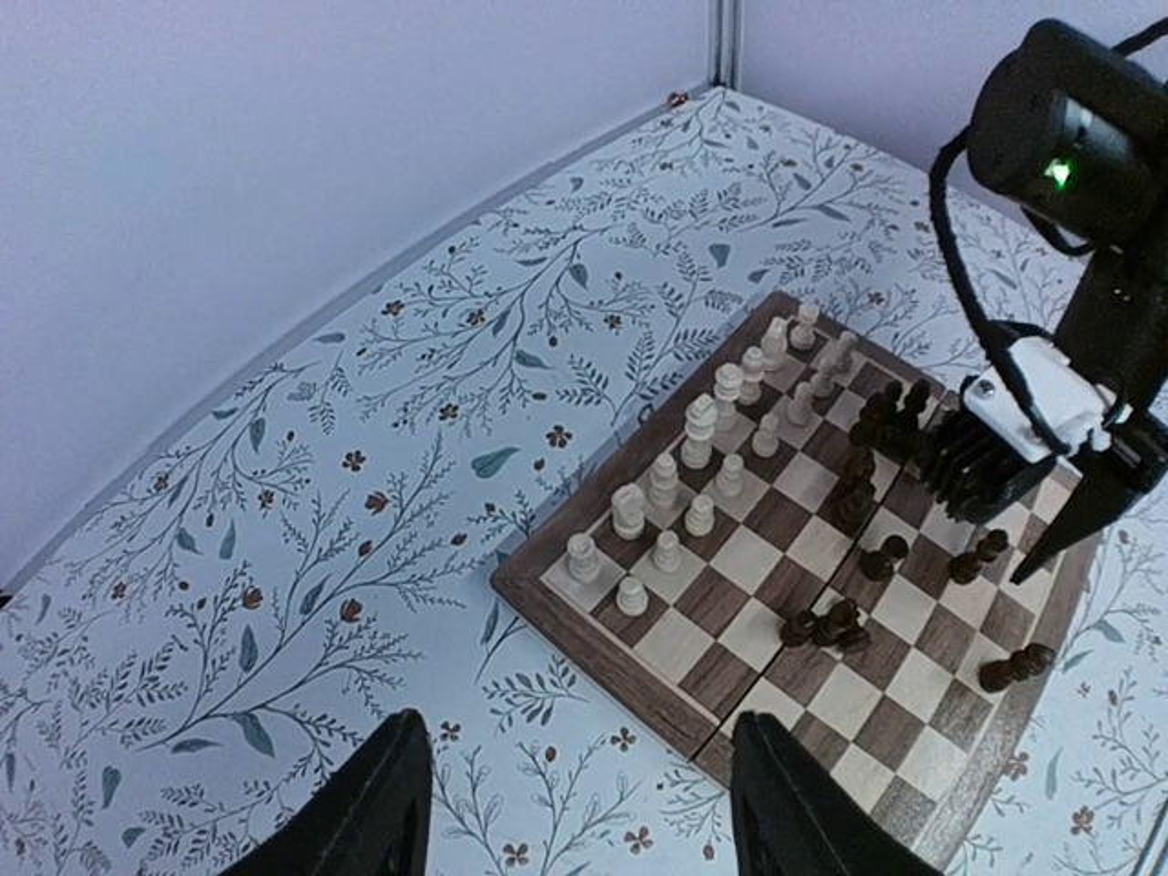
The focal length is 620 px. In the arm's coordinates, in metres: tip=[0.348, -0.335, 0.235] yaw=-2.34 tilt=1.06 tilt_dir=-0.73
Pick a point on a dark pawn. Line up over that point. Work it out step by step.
Dark pawn: at (878, 564)
Going straight down, the gripper lands at: (615, 789)
Offset right in the picture ≈ 0.142 m
Offset up in the picture ≈ 0.102 m
Picture right, in the arm's axes = (cos(yaw), sin(yaw)) = (cos(-2.34), sin(-2.34)) = (-0.696, -0.718)
Picture up, in the arm's axes = (-sin(yaw), cos(yaw)) = (0.718, -0.696)
Move = offset right · picture right + offset up · picture up = 0.142 · (-0.696, -0.718) + 0.102 · (0.718, -0.696) = (-0.026, -0.173) m
Goal = tip + move = (0.348, -0.335) + (-0.026, -0.173) = (0.322, -0.508) m
Distance to move = √((-0.026)² + (-0.173)²) = 0.175 m
Already lined up (within 0.02 m)? 0.175 ≥ 0.02, so no
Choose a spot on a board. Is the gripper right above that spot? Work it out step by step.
Board: at (895, 716)
Going straight down, the gripper lands at: (615, 789)
Offset right in the picture ≈ 0.142 m
Offset up in the picture ≈ 0.022 m
Picture right, in the arm's axes = (cos(yaw), sin(yaw)) = (cos(-2.34), sin(-2.34)) = (-0.696, -0.718)
Picture up, in the arm's axes = (-sin(yaw), cos(yaw)) = (0.718, -0.696)
Move = offset right · picture right + offset up · picture up = 0.142 · (-0.696, -0.718) + 0.022 · (0.718, -0.696) = (-0.083, -0.117) m
Goal = tip + move = (0.348, -0.335) + (-0.083, -0.117) = (0.265, -0.452) m
Distance to move = √((-0.083)² + (-0.117)²) = 0.143 m
Lined up (within 0.02 m)? 0.143 ≥ 0.02, so no
